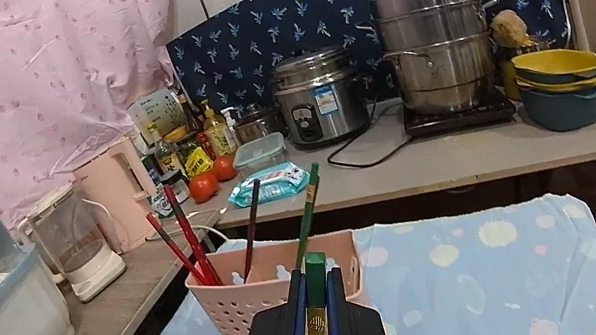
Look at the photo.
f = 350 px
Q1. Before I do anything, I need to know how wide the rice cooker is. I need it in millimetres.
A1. Approximately 227 millimeters

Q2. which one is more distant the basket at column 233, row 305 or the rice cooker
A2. The rice cooker

